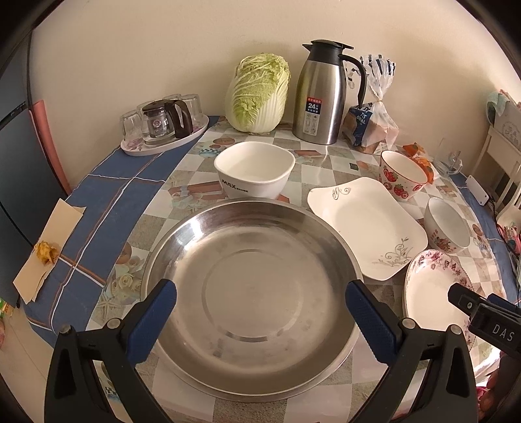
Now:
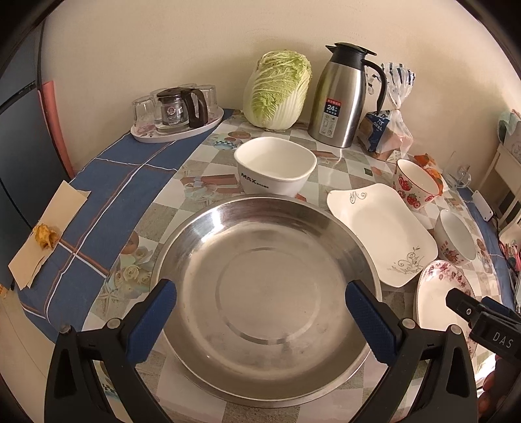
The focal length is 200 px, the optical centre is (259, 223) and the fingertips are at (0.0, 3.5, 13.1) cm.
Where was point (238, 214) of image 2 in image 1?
[220, 220]
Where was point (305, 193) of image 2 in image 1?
[288, 194]
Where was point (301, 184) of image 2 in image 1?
[280, 185]
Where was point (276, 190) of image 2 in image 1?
[256, 193]
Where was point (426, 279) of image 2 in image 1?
[416, 270]
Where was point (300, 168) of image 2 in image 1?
[278, 170]
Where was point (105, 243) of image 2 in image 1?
[101, 255]
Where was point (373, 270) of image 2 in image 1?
[355, 265]
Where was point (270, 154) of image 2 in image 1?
[248, 159]
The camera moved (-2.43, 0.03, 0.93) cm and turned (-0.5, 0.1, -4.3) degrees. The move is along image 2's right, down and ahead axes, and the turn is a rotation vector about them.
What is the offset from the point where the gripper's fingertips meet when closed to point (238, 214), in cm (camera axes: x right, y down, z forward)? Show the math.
Same point in image 1: (220, 220)
Lens distortion: small
With the camera's turn undone = (220, 220) rotated by (0.5, -0.1, 4.3) degrees = (220, 215)
Parallax in x = 220 − 238 = -18 px
Pixels from centre = 220 − 259 = -39 px
Depth = (focal length × move right − pixels from centre × move ahead) ÷ parallax = (200 × (-2.43) − (-39) × 0.93) ÷ (-18) = (-486 − (-36.27)) ÷ (-18) = -449.73 ÷ (-18) = 25.0 cm
Right of the camera = (x − centre x) × depth ÷ focal length = (238 − 259) × 25.0 ÷ 200 = -2.6 cm
Down from the camera = (y − centre y) × depth ÷ focal length = (214 − 223) × 25.0 ÷ 200 = -1.1 cm
From the fingertips = (right, down, depth) − fingertips = (-2.6, -1.1, 25.0) − (0.0, 3.5, 13.1) = (-2.6, -4.6, 11.9) cm
Between the fingers? no
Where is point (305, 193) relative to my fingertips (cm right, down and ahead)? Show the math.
Same point in image 1: (288, 194)
Lens distortion: too large to triangulate
Estimated depth ≈ 31.3 cm
Right of the camera ≈ 7.4 cm
Down from the camera ≈ -4.8 cm
From the fingertips = (right, down, depth) − fingertips = (7.4, -4.8, 31.3) − (0.0, 3.5, 13.1) = (7.4, -8.3, 18.2) cm
Between the fingers? no
